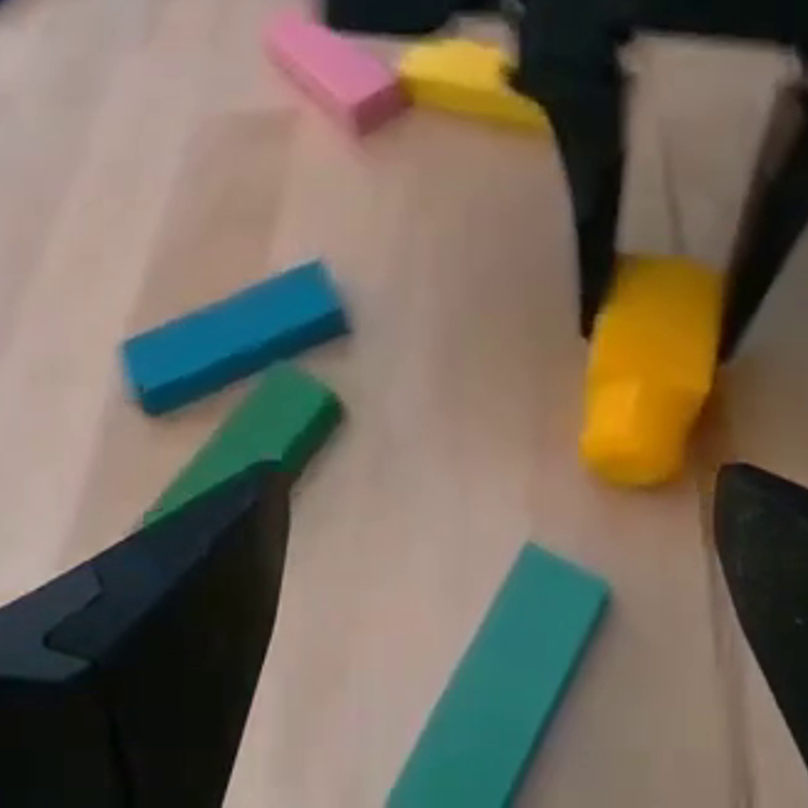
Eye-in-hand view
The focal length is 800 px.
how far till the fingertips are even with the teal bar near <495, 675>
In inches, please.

2.3

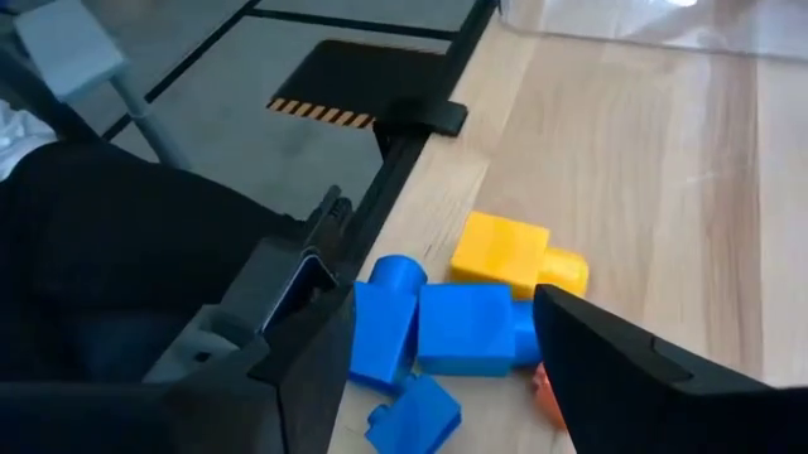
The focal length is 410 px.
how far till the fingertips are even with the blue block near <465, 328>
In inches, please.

1.7

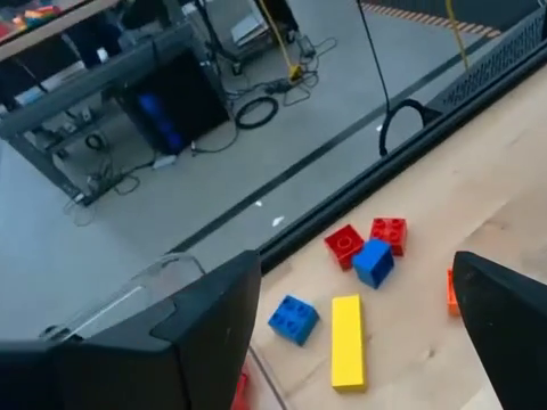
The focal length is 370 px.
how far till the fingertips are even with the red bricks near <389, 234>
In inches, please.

8.7

